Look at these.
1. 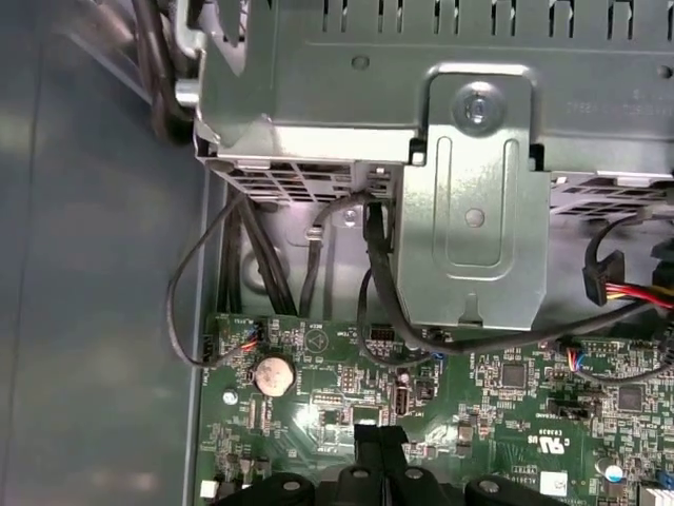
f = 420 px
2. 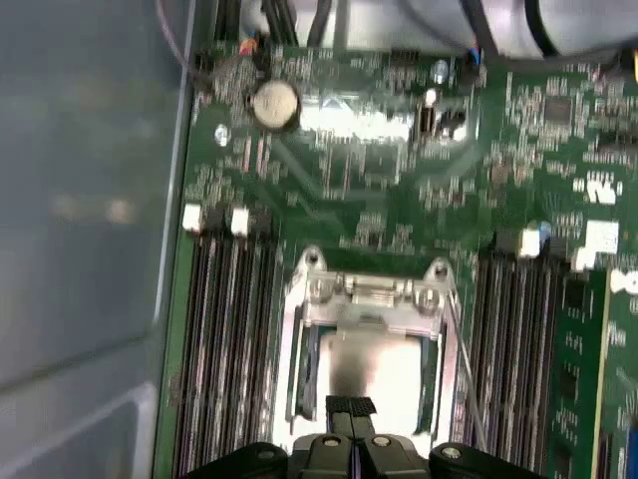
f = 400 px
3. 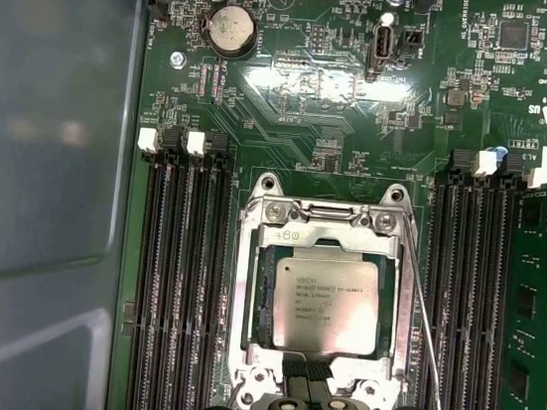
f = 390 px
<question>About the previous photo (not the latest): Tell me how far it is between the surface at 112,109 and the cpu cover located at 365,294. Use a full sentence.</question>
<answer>A string stretched from the surface at 112,109 to the cpu cover located at 365,294 would measure 11.6 centimetres.</answer>
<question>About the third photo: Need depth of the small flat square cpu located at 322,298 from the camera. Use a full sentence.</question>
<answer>Looking through the camera, the small flat square cpu located at 322,298 is about 16.1 centimetres away.</answer>
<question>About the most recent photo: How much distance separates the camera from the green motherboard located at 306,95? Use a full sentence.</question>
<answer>Relative to the camera, the green motherboard located at 306,95 sits at a depth of 17.5 centimetres.</answer>
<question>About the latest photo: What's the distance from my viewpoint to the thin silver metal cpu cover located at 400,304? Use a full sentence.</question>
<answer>The camera is separated from the thin silver metal cpu cover located at 400,304 by 16.6 centimetres.</answer>
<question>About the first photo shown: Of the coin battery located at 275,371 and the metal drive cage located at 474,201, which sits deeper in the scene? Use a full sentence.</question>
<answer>Of the coin battery located at 275,371 and the metal drive cage located at 474,201, the more remote from the camera is the coin battery.</answer>
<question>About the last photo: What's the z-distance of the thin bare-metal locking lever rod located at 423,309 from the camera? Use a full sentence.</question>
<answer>The thin bare-metal locking lever rod located at 423,309 lies at roughly 16.5 centimetres from the camera.</answer>
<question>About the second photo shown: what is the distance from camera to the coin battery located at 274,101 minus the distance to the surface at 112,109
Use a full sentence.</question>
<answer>The coin battery located at 274,101 is farther from the camera than the surface at 112,109 by 4.5 centimetres.</answer>
